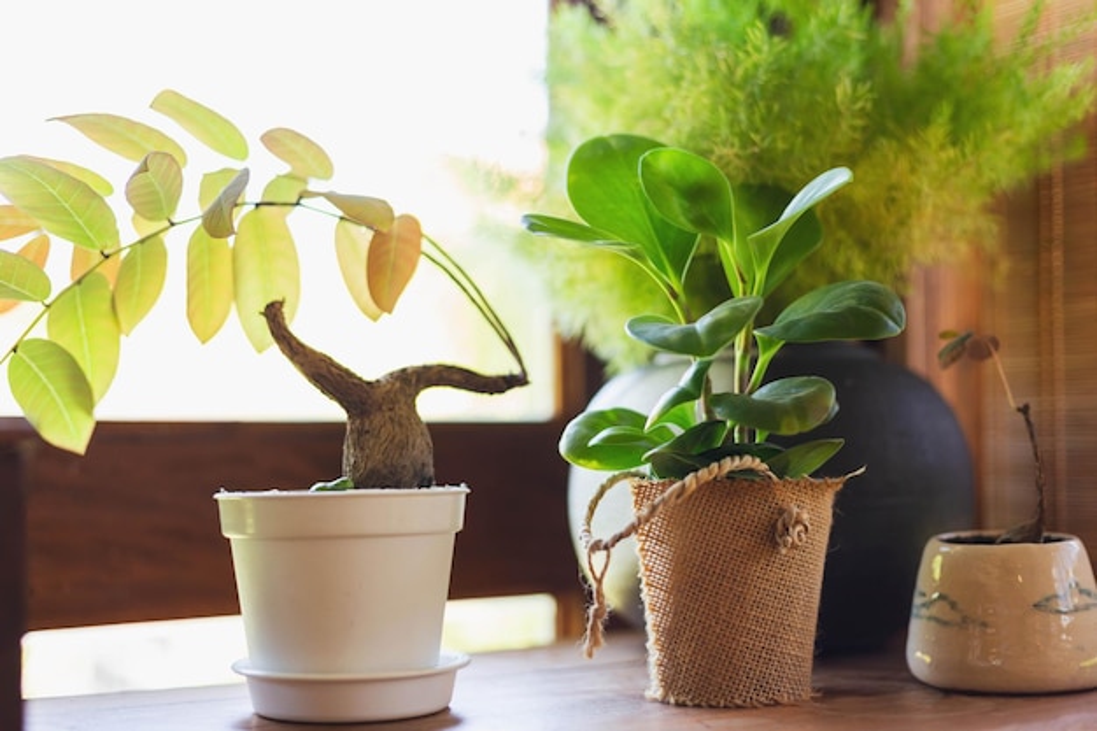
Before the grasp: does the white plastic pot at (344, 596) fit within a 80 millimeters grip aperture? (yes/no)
No
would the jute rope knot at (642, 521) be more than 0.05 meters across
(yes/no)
Yes
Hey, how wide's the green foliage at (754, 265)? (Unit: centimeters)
About 16.8 centimeters
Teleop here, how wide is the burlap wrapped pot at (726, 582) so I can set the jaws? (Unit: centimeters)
About 10.8 centimeters
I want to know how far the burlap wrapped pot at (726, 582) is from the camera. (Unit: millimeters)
About 920 millimeters
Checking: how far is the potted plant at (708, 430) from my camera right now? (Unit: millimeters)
About 923 millimeters
